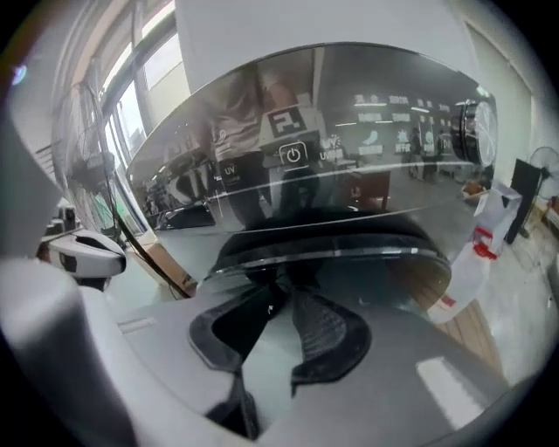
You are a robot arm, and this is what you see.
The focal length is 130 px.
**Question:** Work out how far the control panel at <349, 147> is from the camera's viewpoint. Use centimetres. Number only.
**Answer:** 7.8

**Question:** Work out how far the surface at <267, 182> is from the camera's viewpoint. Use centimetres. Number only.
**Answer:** 10.2

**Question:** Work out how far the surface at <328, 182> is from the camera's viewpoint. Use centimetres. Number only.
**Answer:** 9.4

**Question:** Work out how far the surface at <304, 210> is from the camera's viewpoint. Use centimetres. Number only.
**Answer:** 11.1

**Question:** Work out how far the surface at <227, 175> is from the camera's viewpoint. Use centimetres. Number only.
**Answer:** 10.5

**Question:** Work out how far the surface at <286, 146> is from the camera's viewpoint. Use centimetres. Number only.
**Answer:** 8.6

